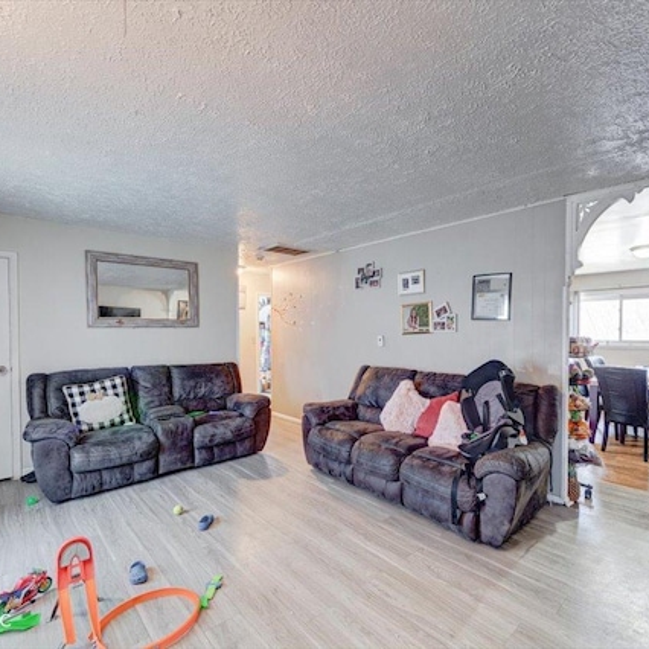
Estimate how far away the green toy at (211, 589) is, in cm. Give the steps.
Edge pixels: (222, 575), (201, 607)
True size: about 19.9 cm
Size in pixels = sqrt((222 - 201)^2 + (607 - 575)^2) = 38 px
Focal length: about 380 px
Distance from the camera = focal length * true size / size in pixels = 380 * 19.9 / 38 = 199.0 cm
